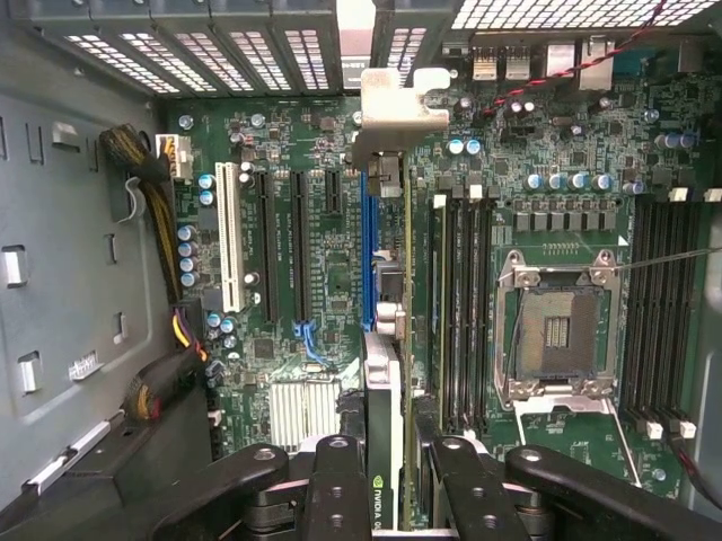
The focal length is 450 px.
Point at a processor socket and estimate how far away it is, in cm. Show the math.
Location: (558, 333)
Edges: (557, 265), (557, 393)
Size in the image = 393 - 265 = 128 px
Real size ≈ 8.1 cm
Depth = focal length · real size / size in the image = 450 · 8.1 / 128 = 28.5 cm
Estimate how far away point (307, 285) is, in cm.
26.9
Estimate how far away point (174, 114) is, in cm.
25.6
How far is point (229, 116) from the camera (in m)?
0.26
